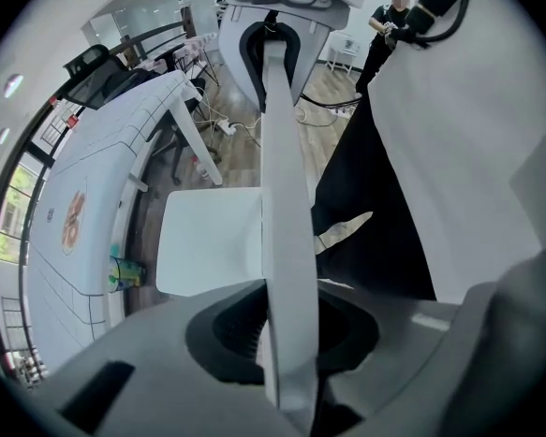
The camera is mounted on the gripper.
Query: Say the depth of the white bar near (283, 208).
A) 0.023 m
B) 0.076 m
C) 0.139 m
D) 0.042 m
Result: B) 0.076 m
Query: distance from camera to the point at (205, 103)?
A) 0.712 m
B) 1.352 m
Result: B) 1.352 m
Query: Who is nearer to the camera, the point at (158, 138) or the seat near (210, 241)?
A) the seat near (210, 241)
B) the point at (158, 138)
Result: A) the seat near (210, 241)
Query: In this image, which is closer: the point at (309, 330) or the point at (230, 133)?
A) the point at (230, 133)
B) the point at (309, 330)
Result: B) the point at (309, 330)
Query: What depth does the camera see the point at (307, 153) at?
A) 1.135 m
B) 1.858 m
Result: A) 1.135 m
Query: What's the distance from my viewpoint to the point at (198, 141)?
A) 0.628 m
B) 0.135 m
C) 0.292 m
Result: A) 0.628 m
